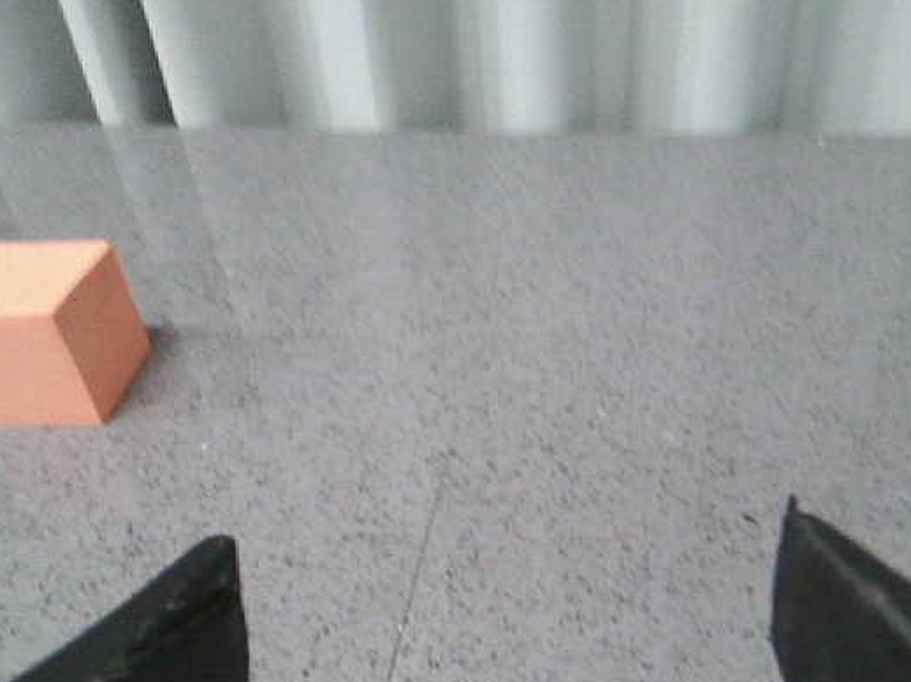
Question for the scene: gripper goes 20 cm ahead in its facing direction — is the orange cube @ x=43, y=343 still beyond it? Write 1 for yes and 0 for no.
1
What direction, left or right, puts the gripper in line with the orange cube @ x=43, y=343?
left
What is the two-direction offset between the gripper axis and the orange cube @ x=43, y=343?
left: 19.5 cm / down: 5.6 cm
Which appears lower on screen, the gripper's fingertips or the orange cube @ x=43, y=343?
the gripper's fingertips
